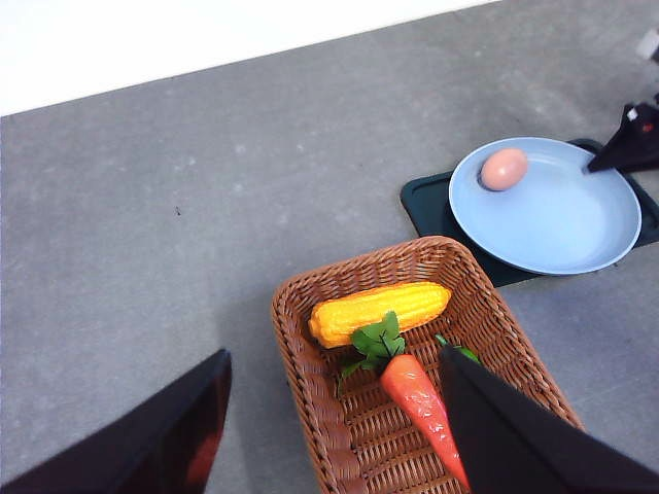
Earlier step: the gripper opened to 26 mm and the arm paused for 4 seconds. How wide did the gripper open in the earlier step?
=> The gripper opened to 26 mm.
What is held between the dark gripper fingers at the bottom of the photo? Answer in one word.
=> Nothing
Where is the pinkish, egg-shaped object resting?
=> On the light blue plate
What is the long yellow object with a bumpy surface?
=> It is a corn cob.
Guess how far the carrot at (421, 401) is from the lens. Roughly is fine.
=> 39 cm
